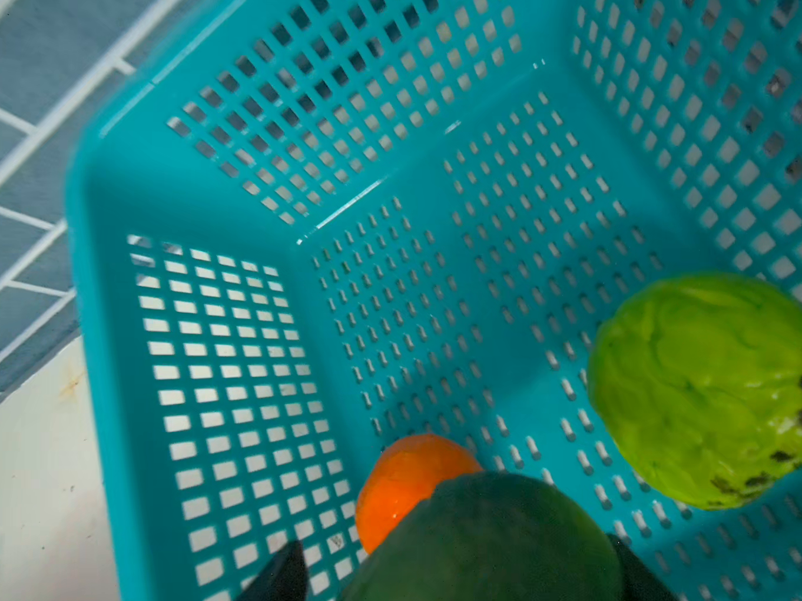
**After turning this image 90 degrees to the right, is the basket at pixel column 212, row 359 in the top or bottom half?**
top

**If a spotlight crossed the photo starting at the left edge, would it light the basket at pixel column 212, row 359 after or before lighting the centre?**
before

